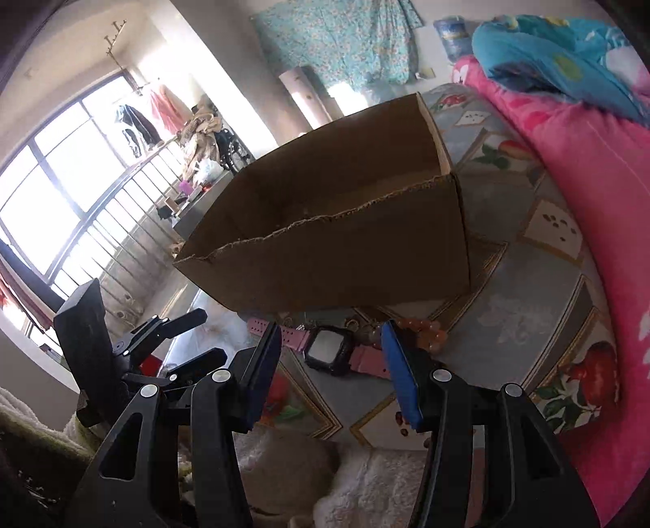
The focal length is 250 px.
The distance between the lens and the spot at (137, 254) is 205.1 centimeters.
The distance between the lens and the spot at (185, 131) is 179.8 centimeters.
The distance between the lens and the spot at (481, 314) is 19.4 centimeters.
The distance between the lens and the spot at (423, 243) is 17.8 centimeters.
